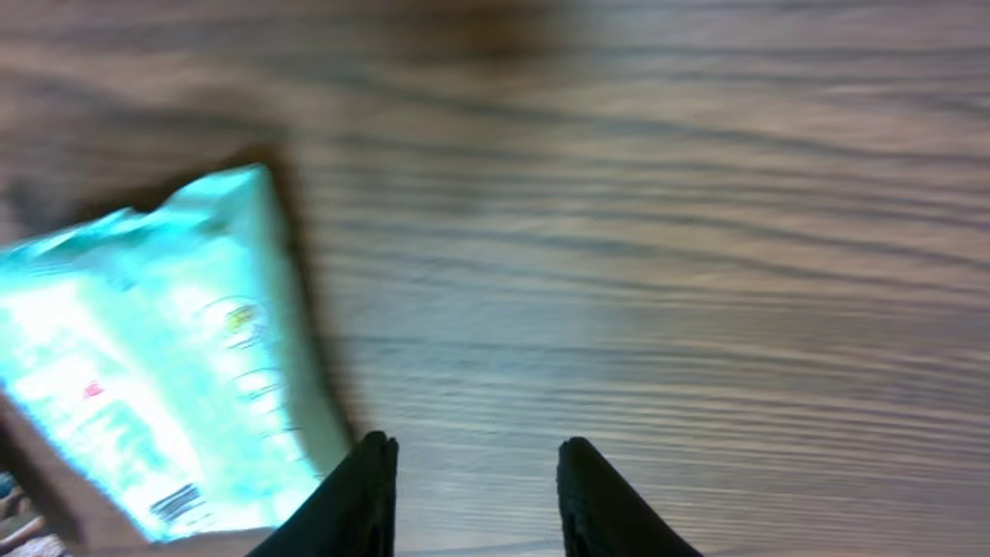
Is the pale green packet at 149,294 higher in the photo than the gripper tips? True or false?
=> true
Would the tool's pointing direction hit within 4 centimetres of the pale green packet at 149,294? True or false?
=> false
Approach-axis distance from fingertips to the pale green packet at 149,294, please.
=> 20 millimetres
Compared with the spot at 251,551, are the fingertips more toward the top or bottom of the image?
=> top
